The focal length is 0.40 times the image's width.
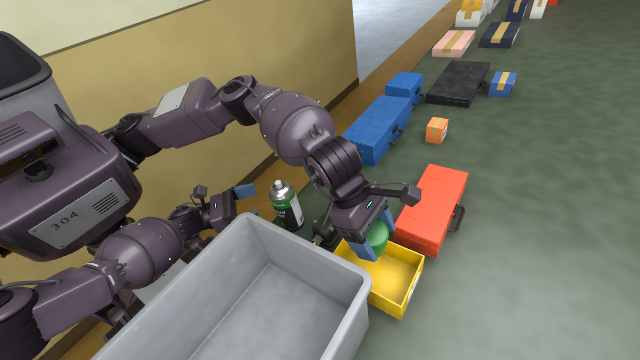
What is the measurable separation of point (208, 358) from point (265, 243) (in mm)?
241

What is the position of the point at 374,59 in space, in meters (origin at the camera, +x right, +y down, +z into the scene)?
(0.781, -1.728, 3.903)

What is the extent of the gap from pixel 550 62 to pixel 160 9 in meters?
1.89

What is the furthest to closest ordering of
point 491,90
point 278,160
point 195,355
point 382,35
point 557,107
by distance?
point 382,35 → point 278,160 → point 491,90 → point 557,107 → point 195,355

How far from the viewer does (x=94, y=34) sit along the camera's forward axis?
1.25m

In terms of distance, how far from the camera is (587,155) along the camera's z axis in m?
0.75

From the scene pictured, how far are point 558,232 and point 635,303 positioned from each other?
0.529ft

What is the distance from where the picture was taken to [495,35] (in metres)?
1.36

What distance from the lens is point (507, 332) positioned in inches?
19.04

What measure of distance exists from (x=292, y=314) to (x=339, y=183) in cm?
32.3

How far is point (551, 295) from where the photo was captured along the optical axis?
20.26 inches

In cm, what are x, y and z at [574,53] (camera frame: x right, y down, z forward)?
(110.7, -55.0, 118.4)

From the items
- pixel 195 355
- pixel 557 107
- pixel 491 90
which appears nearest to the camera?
pixel 195 355

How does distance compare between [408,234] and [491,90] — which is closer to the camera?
[408,234]

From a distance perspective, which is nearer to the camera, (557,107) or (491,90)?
(557,107)

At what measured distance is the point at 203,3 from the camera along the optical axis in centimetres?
160.8

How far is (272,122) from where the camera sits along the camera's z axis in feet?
1.56

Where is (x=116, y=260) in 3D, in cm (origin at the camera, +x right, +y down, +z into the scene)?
(-36.5, 14.5, 48.9)

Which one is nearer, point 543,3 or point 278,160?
point 543,3

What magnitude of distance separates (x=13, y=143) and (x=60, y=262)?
123.0 cm

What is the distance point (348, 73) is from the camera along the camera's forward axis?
3130 millimetres

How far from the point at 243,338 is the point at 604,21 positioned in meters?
2.11

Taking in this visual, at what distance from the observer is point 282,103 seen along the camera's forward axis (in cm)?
48.0
